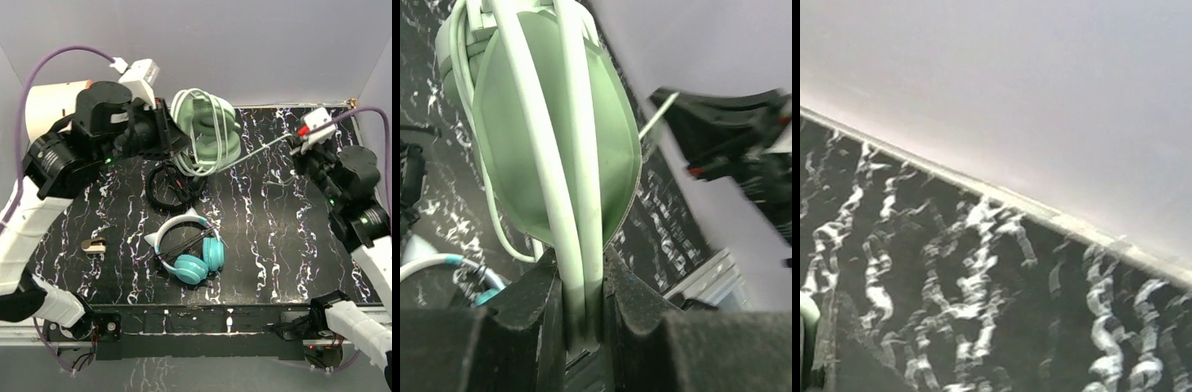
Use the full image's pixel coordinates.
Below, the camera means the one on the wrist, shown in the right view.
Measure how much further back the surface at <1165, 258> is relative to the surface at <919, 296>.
0.170 m.
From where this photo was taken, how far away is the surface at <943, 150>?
0.678 m.
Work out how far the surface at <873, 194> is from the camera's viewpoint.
0.611 m.
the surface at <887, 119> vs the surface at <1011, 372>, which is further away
The surface at <887, 119>.
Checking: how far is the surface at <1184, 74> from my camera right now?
0.598 m.
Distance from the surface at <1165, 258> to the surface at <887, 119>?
0.338 m.
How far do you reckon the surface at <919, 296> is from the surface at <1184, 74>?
0.304 m.
